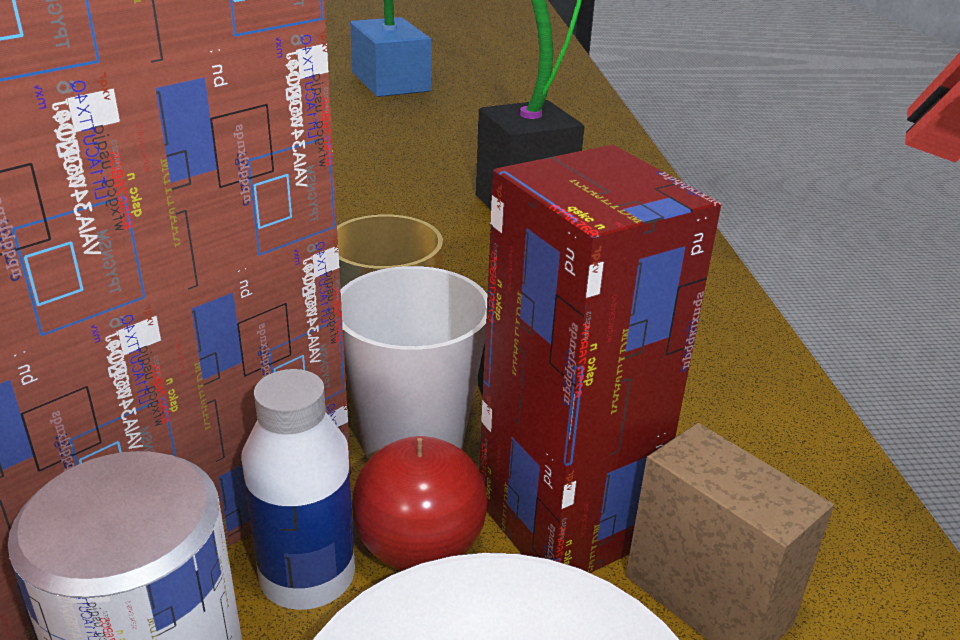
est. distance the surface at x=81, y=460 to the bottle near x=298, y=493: 3.6 inches
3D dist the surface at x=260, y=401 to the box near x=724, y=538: 8.3 inches
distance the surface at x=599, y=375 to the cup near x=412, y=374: 4.6 inches
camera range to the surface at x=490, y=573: 16.4 inches
